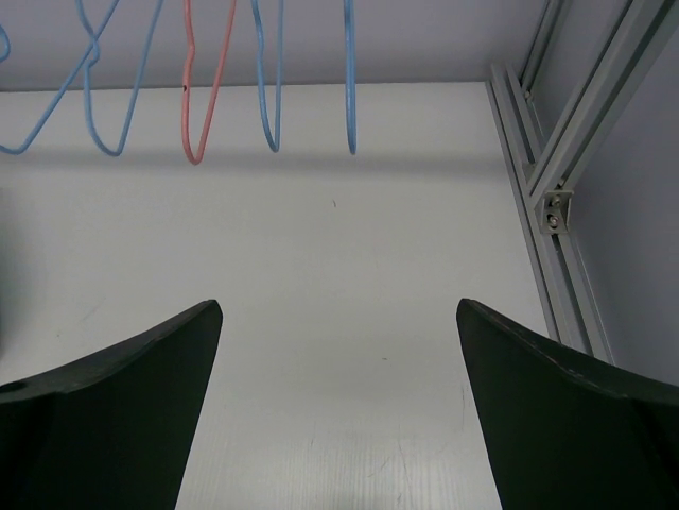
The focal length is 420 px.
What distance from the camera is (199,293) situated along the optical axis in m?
0.546

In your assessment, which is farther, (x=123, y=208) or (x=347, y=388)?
(x=123, y=208)

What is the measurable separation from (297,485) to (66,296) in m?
0.394

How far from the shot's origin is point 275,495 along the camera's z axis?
0.415m

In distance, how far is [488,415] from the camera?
0.396 feet

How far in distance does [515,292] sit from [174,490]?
0.490 metres

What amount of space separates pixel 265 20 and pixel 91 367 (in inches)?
29.67

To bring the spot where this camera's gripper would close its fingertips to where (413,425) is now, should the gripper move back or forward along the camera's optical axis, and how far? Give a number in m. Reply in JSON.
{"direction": "forward", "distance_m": 0.296}

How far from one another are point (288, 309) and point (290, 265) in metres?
0.066

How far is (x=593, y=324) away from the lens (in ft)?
1.523

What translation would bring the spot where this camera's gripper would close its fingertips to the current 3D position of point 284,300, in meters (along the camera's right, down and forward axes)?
(-0.070, 0.033, 0.384)

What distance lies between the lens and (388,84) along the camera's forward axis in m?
0.759

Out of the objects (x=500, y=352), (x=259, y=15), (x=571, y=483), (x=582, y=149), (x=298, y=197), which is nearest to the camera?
(x=571, y=483)

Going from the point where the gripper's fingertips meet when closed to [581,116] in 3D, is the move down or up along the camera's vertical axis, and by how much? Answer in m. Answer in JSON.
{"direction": "up", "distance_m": 0.166}

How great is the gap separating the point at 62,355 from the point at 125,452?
528mm

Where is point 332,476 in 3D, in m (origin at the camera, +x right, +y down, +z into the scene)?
(-0.008, 0.221, 0.422)

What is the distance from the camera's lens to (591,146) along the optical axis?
45.1 cm

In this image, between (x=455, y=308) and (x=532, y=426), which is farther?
(x=455, y=308)

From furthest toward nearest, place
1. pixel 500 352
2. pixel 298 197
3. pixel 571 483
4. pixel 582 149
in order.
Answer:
1. pixel 298 197
2. pixel 582 149
3. pixel 500 352
4. pixel 571 483

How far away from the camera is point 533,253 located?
54.4 centimetres

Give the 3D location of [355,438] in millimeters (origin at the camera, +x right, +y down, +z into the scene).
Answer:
(16, 190, 441)

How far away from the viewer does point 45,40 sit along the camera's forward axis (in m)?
0.749

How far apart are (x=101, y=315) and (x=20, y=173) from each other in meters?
0.344

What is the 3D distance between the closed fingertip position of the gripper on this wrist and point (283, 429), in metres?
0.347

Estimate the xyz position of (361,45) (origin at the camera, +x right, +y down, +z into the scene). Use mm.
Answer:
(36, -382, 731)

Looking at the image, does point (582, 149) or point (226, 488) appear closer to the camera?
point (226, 488)

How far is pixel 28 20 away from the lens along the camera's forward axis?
72.1 cm
